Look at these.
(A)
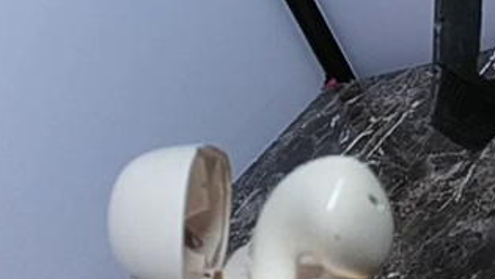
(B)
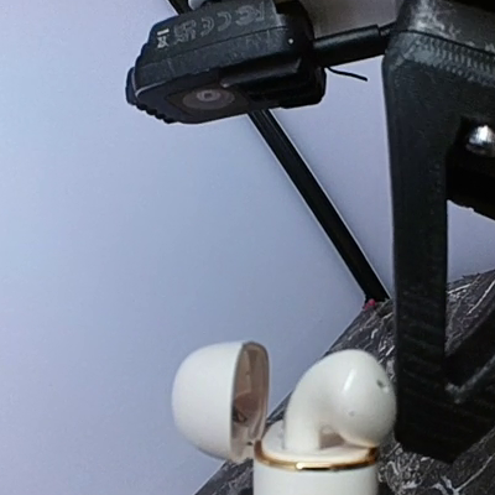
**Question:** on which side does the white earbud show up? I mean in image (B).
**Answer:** right

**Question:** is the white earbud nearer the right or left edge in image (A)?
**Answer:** right

